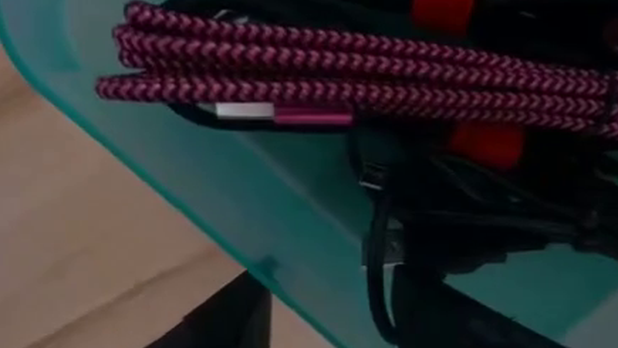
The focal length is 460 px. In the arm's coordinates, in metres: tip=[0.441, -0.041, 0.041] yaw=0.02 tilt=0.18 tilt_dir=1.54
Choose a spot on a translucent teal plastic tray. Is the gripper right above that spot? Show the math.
Translucent teal plastic tray: at (262, 188)
Spot straight below the gripper: (325, 240)
Gap right in the image ≈ -0.021 m
Gap up in the image ≈ 0.018 m
Image right, in the arm's axes = (cos(yaw), sin(yaw)) = (cos(0.02), sin(0.02)) = (1.000, 0.020)
Image up, in the arm's axes = (-sin(yaw), cos(yaw)) = (-0.020, 1.000)
Move = gap right × image right + gap up × image up = -0.021 × (1.000, 0.020) + 0.018 × (-0.020, 1.000) = (-0.021, 0.018) m
New position = tip + move = (0.441, -0.041) + (-0.021, 0.018) = (0.420, -0.023) m
Length of the move = √((-0.021)² + 0.018²) = 0.028 m
Lined up (within 0.02 m)? 0.028 ≥ 0.02, so no
